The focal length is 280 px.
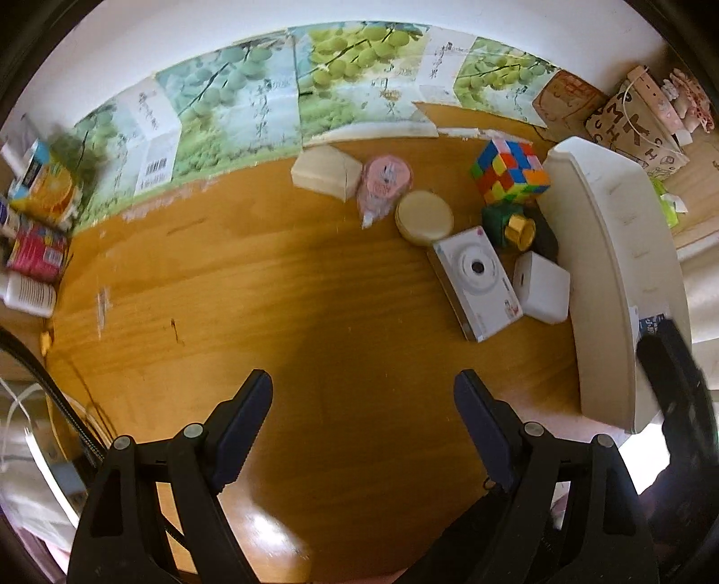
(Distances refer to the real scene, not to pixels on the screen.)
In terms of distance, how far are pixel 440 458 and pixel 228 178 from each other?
33.7cm

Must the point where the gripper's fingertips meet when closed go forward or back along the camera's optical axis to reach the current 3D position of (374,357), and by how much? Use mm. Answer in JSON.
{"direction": "forward", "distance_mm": 90}

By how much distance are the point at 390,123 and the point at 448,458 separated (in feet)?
1.149

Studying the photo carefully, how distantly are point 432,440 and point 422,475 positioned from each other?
0.036 m

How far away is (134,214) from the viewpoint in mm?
226

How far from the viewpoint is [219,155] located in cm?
24.5

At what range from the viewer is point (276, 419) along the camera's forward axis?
0.205m

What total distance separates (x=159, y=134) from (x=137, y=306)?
9.19 inches

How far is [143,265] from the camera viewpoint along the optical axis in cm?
21.7

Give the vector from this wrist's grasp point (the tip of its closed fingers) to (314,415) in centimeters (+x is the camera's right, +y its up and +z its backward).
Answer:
(-3.7, -5.8, -7.8)

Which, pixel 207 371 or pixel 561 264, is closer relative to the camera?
pixel 207 371

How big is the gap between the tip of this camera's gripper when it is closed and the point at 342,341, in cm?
9.2

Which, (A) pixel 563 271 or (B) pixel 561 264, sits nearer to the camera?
(A) pixel 563 271

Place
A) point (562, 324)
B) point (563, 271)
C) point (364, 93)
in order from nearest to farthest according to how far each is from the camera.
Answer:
point (563, 271) < point (562, 324) < point (364, 93)

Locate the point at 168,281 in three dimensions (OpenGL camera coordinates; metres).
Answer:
(-0.183, 0.018, -0.217)

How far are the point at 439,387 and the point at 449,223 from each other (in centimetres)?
14.4

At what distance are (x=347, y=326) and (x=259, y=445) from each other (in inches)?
5.04

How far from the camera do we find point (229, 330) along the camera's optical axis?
21.5cm

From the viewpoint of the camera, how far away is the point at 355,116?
266mm

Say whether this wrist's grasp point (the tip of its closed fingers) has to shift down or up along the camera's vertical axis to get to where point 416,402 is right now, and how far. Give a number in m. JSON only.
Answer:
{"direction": "down", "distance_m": 0.051}

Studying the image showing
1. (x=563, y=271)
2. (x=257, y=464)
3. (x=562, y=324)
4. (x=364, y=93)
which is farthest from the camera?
(x=364, y=93)

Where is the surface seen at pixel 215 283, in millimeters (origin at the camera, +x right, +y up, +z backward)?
(-129, 15, -221)

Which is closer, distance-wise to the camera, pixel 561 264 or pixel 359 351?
pixel 359 351

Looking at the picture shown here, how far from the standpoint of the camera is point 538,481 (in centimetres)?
4.8

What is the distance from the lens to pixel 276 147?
0.251 metres

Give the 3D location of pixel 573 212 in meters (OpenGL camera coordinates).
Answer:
(0.216, 0.089, -0.208)

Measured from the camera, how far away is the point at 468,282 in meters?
0.213
